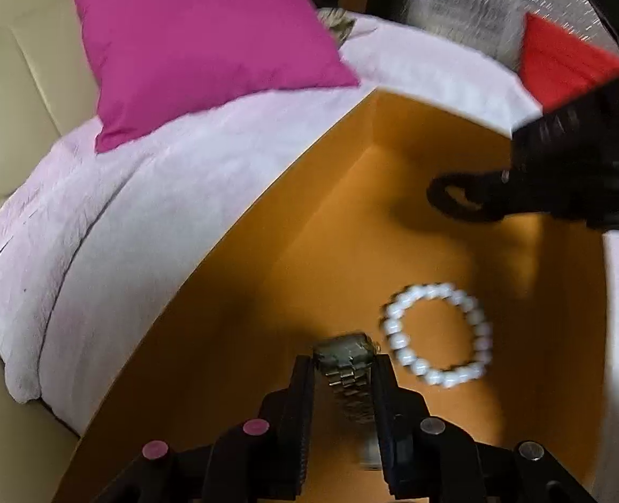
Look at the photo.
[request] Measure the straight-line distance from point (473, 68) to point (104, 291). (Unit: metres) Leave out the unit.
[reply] 0.686
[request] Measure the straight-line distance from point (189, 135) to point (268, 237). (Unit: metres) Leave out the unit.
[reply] 0.215
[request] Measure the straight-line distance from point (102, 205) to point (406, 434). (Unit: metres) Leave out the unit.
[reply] 0.295
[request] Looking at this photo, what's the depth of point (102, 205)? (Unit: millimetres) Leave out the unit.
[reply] 255
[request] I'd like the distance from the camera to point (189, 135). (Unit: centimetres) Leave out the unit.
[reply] 32.8
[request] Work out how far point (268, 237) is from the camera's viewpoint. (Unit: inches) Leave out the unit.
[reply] 7.4
